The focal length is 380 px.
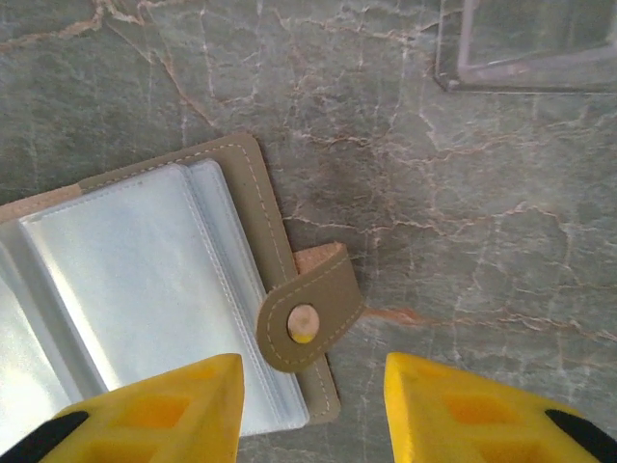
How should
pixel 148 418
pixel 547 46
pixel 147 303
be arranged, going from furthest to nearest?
pixel 147 303 > pixel 547 46 > pixel 148 418

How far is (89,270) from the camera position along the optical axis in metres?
0.120

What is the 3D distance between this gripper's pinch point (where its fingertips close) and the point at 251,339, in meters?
0.034

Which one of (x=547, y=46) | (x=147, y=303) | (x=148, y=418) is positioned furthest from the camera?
(x=147, y=303)

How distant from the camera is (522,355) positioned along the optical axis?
12.6 cm

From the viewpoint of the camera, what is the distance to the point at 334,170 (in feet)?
0.376

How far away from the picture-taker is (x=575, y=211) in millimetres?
112

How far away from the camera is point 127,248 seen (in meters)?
0.117

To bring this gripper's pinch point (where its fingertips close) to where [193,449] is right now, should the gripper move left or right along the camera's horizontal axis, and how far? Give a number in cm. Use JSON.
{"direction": "left", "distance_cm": 1.9}

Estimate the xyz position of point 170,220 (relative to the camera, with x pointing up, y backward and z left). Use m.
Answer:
(0.002, -0.113, 0.043)

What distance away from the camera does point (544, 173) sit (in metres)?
0.110

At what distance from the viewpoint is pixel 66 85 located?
11.4 centimetres

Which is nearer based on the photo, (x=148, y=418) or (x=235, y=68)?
(x=148, y=418)

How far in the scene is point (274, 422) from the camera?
0.129 meters

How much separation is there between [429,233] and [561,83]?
0.179 ft

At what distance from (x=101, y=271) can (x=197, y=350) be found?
40 millimetres

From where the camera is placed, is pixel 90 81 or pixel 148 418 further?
pixel 90 81

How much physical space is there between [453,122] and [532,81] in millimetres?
23

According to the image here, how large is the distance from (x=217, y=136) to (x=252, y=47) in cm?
2.7

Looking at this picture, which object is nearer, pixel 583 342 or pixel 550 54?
pixel 550 54

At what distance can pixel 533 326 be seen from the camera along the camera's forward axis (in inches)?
4.83

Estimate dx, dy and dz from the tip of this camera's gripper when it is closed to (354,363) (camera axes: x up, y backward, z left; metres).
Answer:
(-0.012, -0.039, -0.014)

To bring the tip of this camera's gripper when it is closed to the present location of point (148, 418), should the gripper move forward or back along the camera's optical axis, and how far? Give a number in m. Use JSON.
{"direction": "back", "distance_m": 0.021}

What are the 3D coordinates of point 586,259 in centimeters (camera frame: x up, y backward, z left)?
(-1.0, -11.6, -8.5)

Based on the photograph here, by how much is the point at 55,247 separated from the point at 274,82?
3.42 inches

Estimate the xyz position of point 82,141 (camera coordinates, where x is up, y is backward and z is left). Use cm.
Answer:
(2.8, -11.9, 7.3)

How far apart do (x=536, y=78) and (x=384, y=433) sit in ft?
0.420
